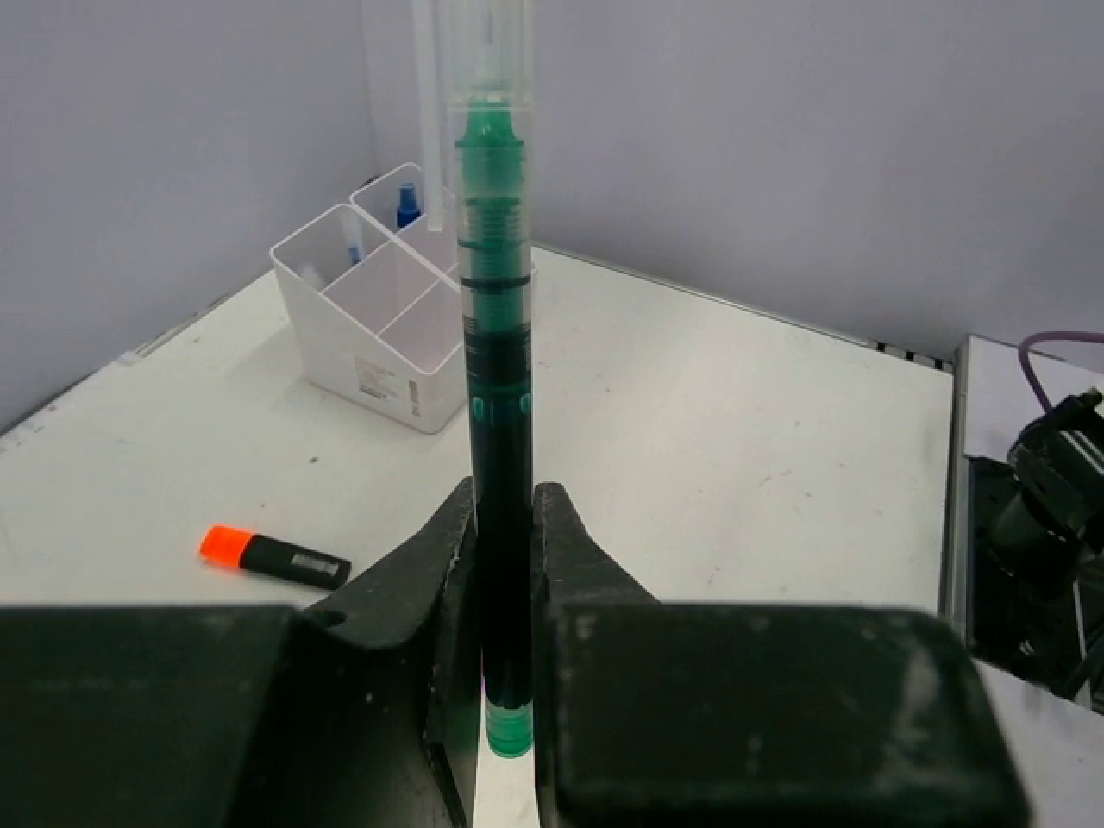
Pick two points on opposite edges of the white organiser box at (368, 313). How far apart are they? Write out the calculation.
True span ≈ 19.4 cm
Opposite edges: (359, 192), (376, 410)
Span in pixels = √((376 − 359)² + (410 − 192)²) = 219 px
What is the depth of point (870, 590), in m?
0.497
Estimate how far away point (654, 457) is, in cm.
57.7
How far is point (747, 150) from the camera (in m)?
0.688
